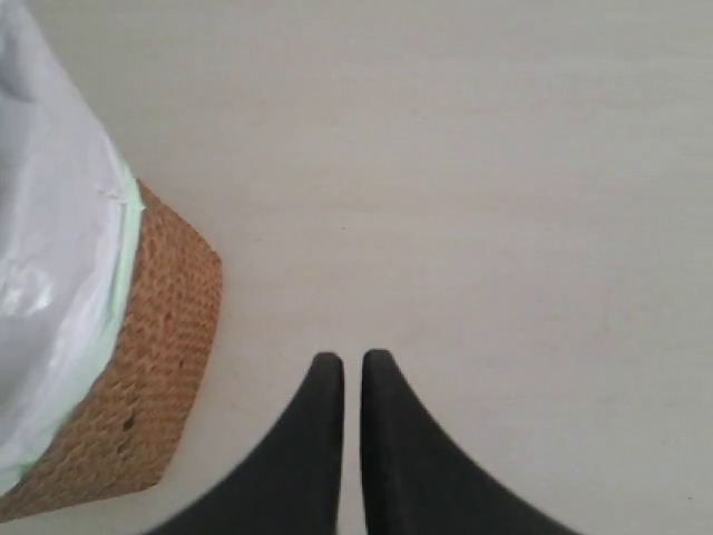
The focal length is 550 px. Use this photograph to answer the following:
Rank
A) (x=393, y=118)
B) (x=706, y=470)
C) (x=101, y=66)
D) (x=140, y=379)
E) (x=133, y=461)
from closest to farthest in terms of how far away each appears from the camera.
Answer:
1. (x=140, y=379)
2. (x=133, y=461)
3. (x=706, y=470)
4. (x=393, y=118)
5. (x=101, y=66)

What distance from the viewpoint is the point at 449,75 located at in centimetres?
43.7

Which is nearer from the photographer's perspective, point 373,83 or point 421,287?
point 421,287

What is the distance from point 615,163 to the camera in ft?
1.31

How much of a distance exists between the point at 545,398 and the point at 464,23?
0.30 metres

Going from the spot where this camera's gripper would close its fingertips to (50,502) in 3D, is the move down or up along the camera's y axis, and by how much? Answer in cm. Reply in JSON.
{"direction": "down", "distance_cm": 8.6}

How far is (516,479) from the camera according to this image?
34.0cm

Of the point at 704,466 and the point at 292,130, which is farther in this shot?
the point at 292,130

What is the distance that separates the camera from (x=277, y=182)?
0.42 m

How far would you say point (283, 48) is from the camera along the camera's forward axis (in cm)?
45.9

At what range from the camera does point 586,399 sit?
35.1cm

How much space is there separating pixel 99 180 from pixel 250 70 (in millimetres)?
286

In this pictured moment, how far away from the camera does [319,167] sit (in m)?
0.42

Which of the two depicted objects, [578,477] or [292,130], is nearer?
[578,477]

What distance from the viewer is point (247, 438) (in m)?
0.36

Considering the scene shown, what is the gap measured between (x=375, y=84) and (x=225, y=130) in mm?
126

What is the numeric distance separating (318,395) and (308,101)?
375 mm

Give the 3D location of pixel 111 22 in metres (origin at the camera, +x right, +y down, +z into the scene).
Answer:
(-0.212, -0.194, 0.484)

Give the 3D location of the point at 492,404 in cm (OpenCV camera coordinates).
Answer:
(8.9, 10.3, 35.6)

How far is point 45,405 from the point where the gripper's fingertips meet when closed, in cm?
12.3

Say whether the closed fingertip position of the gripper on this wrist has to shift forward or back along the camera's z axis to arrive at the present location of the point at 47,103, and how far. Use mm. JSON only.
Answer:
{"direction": "forward", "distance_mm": 52}

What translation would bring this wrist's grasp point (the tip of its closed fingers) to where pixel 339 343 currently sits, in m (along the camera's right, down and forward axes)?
(-0.010, 0.037, 0.257)

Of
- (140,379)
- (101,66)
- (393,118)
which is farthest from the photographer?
(101,66)

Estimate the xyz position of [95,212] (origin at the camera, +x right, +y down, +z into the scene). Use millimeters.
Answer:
(-89, -11, 190)

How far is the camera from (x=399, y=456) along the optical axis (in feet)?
0.25

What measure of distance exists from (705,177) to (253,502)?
42.4 cm
